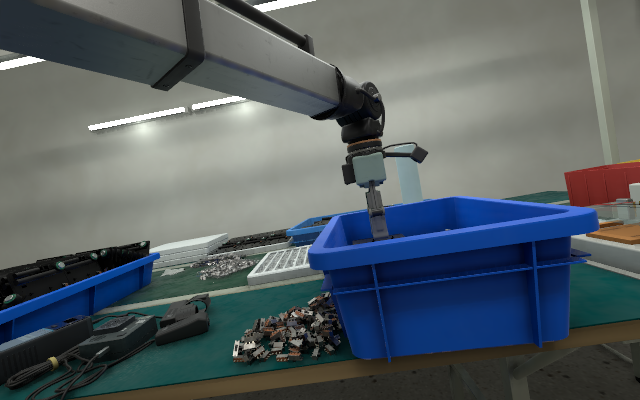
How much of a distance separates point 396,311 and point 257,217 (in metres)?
1.512

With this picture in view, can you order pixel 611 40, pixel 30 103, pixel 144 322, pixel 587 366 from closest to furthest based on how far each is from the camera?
pixel 144 322
pixel 587 366
pixel 611 40
pixel 30 103

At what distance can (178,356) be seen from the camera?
0.425 m

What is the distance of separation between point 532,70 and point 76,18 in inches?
82.37

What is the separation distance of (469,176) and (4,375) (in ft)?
6.178

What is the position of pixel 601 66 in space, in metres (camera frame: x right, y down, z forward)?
(1.058, -0.502, 1.072)

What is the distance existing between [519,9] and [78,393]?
7.671ft

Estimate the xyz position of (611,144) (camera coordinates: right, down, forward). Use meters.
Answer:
(1.104, -0.210, 1.080)

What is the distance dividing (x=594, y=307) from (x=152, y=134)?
205.6 cm

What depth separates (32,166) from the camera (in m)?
1.828

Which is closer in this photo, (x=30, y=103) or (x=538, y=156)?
(x=538, y=156)

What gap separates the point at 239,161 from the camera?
1749mm

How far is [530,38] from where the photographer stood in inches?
64.03

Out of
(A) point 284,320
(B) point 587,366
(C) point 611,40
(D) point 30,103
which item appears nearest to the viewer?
(A) point 284,320

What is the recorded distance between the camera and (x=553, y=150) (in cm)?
164.1

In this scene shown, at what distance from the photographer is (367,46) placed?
5.511ft

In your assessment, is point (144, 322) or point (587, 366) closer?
point (144, 322)

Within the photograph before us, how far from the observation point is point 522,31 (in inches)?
64.07

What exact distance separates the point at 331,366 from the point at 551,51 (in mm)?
2103

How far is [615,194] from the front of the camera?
0.803m

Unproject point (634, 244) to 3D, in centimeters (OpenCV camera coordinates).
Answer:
(48.2, 6.8, 43.6)

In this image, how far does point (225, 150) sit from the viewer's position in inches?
68.96
